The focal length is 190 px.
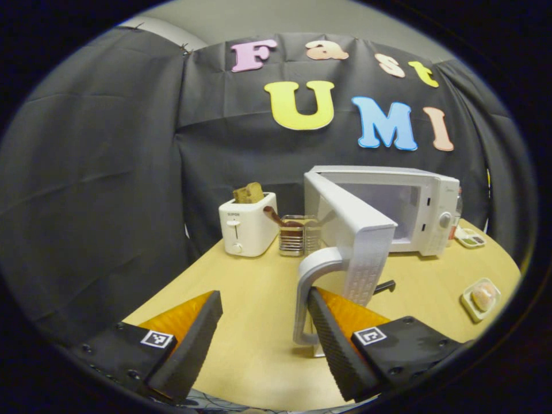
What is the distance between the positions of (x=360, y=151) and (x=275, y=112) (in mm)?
461

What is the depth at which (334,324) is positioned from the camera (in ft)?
0.27

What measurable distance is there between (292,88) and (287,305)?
1020 mm

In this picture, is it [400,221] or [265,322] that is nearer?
[265,322]

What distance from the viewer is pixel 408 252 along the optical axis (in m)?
0.45

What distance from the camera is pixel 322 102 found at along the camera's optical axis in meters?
0.76

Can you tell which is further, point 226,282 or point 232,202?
point 232,202

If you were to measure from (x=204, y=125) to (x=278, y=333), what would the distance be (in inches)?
38.19

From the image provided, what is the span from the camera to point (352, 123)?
2.518 feet

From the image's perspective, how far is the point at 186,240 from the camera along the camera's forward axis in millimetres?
906

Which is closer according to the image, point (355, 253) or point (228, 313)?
point (355, 253)

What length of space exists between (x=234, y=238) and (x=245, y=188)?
0.607 ft

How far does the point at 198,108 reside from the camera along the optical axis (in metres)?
0.78

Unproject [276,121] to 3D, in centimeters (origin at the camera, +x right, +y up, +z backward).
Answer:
(1.1, 46.5, -79.5)

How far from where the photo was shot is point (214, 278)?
0.43 metres

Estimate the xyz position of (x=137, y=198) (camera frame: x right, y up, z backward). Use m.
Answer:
(-0.585, 0.047, -0.620)

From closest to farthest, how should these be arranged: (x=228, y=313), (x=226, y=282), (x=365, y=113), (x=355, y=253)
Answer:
(x=355, y=253) < (x=228, y=313) < (x=226, y=282) < (x=365, y=113)

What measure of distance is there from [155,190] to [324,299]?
84.4cm

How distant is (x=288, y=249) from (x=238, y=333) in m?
0.33

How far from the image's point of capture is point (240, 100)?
786 millimetres

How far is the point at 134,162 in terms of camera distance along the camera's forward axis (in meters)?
0.59

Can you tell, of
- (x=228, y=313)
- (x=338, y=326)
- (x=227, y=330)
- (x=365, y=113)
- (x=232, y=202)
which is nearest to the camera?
(x=338, y=326)

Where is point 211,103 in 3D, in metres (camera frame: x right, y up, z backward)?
(-0.325, 0.628, -0.784)
